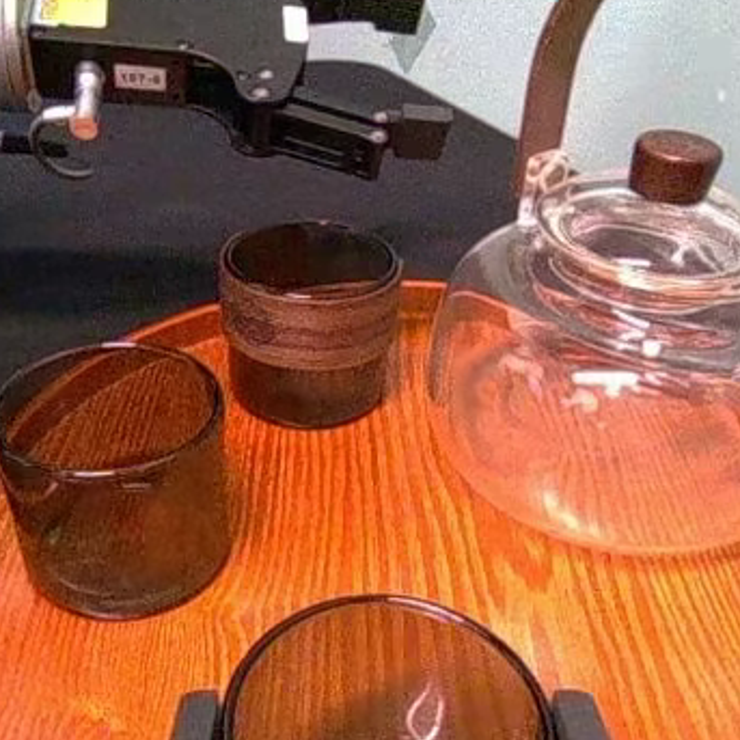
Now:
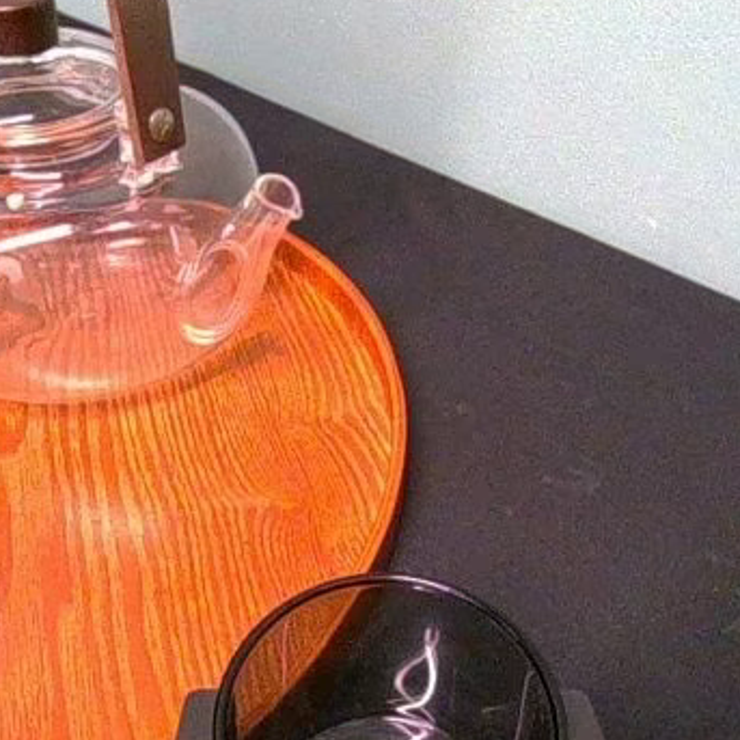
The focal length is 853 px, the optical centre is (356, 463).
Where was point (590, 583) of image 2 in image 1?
out of view
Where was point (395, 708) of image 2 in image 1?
out of view
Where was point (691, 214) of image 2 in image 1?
out of view
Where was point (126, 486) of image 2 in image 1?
[675, 662]
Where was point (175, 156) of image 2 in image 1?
out of view
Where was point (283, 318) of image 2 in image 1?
out of view
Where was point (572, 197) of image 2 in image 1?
out of view
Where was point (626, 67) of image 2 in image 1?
out of view
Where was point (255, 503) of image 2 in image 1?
out of view
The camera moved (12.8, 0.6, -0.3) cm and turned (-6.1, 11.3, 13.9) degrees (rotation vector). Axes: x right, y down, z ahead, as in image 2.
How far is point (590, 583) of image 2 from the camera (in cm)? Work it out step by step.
In image 1: out of view, so can't triangulate
Depth by eye ~ 25.2 cm
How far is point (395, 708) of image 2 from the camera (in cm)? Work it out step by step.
In image 1: out of view, so can't triangulate
Depth by eye ~ 19.8 cm
